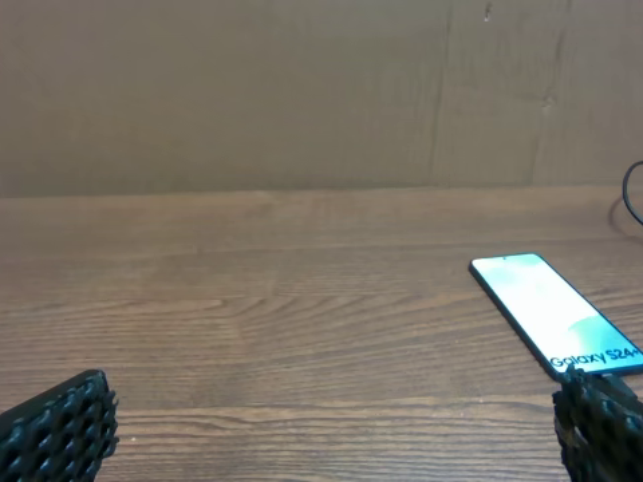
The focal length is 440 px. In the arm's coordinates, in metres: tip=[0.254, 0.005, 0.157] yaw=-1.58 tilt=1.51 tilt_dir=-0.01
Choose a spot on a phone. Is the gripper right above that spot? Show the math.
Phone: at (564, 328)
Where the gripper would land: below the picture
Gap right in the picture ≈ 0.195 m
Gap up in the picture ≈ 0.202 m
Picture right, in the arm's axes = (cos(yaw), sin(yaw)) = (cos(-1.58), sin(-1.58)) = (-0.009, -1.000)
Picture up, in the arm's axes = (-sin(yaw), cos(yaw)) = (1.000, -0.009)
Move = gap right × picture right + gap up × picture up = 0.195 × (-0.009, -1.000) + 0.202 × (1.000, -0.009) = (0.200, -0.197) m
New position = tip + move = (0.254, 0.005) + (0.200, -0.197) = (0.454, -0.192) m
Length of the move = √(0.200² + (-0.197)²) = 0.281 m
Lined up (within 0.02 m)? 0.281 ≥ 0.02, so no
